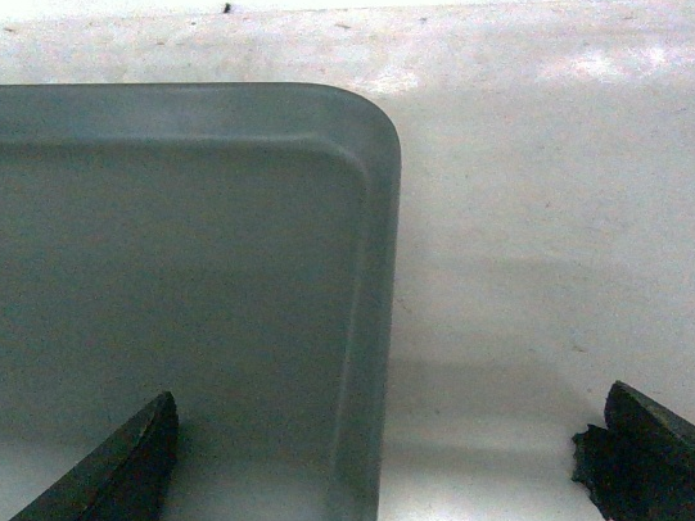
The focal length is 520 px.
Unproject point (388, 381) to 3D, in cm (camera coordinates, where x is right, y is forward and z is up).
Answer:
(0.9, 11.1, -2.7)

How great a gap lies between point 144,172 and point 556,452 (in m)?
0.137

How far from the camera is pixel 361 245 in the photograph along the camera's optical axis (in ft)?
0.433

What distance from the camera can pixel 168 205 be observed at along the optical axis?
149 mm

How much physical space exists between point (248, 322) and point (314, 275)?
0.066 feet

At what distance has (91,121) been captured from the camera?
0.552 ft

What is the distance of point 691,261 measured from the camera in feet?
0.422

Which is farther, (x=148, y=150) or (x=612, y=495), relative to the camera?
(x=148, y=150)

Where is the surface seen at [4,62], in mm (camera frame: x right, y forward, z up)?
(-159, 239, 92)

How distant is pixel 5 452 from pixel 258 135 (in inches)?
4.28

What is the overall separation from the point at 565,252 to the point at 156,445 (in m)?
0.107

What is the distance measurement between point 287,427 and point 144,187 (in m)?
0.092

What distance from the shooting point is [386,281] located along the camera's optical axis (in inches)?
4.70

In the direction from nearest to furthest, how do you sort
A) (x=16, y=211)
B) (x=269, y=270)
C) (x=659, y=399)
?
1. (x=659, y=399)
2. (x=269, y=270)
3. (x=16, y=211)

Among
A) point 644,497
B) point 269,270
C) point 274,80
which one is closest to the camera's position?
point 644,497

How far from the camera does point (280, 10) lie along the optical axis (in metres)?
0.243

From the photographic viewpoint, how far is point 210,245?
137mm

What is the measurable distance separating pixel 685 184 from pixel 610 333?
0.060 metres

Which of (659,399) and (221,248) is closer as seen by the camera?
(659,399)

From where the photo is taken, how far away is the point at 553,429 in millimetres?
103

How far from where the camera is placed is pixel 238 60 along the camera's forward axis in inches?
8.60

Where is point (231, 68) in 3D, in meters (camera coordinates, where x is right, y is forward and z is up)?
(-0.048, 0.215, 0.079)

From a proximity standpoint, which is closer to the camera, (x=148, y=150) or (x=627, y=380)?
(x=627, y=380)
